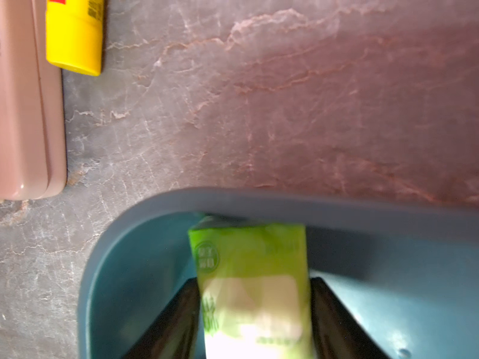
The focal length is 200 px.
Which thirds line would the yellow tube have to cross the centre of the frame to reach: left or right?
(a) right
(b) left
a
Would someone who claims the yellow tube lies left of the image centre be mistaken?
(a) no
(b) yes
a
